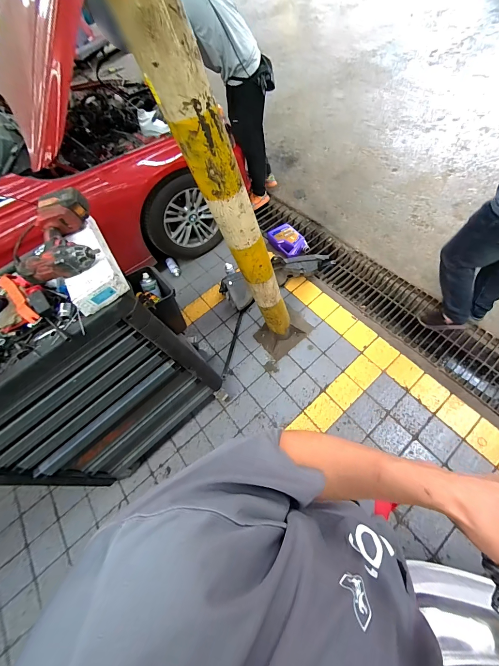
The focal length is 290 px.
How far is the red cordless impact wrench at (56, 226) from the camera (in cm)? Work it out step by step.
Edges: (65, 188), (65, 279)
Physical span across the view ~ 25.2 cm
Span in pixels = 279 - 188 = 91 px
Distance from the camera = focal length * physical span / span in pixels = 290 * 25.2 / 91 = 80.3 cm
